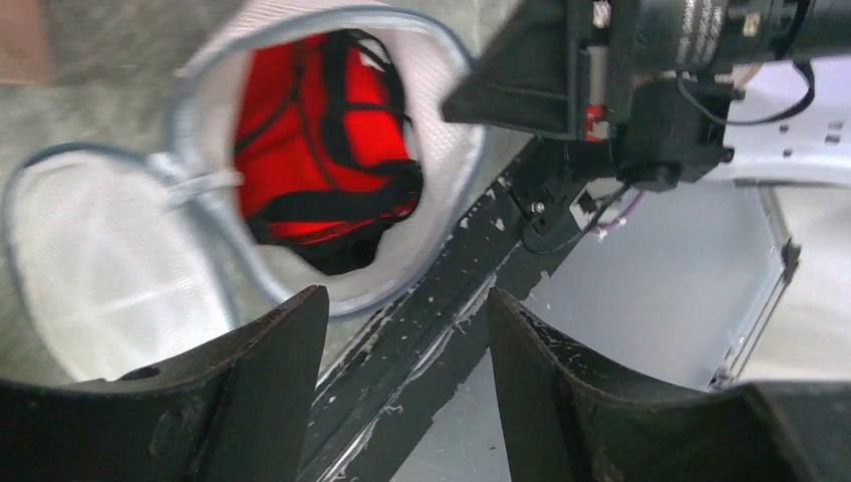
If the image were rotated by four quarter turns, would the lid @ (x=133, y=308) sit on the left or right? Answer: left
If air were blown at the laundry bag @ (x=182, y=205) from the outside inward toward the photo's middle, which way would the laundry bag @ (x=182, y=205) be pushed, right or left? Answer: right
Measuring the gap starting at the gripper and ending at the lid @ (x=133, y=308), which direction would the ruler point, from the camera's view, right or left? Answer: left
